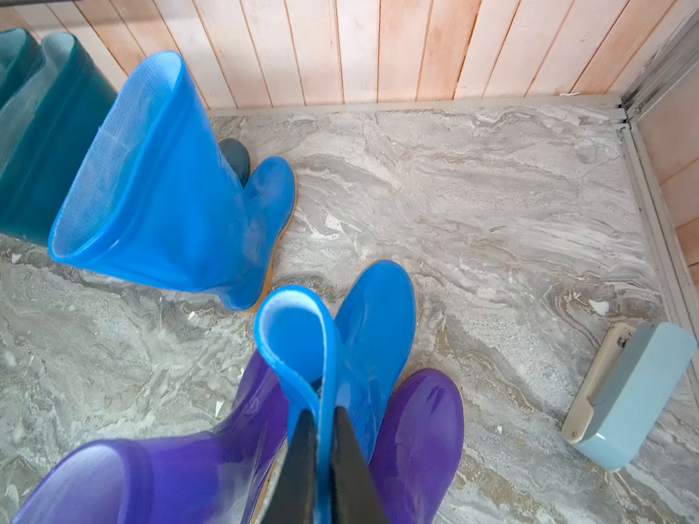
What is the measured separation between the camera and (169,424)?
376 mm

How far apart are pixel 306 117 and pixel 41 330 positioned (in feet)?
1.83

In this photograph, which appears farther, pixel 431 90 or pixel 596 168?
pixel 431 90

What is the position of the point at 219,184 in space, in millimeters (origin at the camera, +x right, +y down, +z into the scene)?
(-124, -69, 268)

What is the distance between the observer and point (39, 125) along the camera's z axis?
0.21 metres

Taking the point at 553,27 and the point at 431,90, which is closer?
the point at 553,27

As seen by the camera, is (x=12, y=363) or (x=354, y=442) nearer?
(x=354, y=442)

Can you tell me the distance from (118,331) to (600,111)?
2.680 ft

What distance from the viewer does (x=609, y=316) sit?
1.286 ft

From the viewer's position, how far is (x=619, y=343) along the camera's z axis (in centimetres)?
37.0

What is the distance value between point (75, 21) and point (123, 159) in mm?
491

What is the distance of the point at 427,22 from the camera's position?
443 millimetres

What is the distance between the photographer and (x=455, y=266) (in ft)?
1.40

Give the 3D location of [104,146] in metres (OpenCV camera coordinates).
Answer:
(-0.177, -0.078, 0.196)

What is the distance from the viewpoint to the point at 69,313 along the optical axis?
44.0 cm

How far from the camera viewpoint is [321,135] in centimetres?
52.0

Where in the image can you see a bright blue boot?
[376, 326]

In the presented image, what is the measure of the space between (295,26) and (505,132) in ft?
1.21
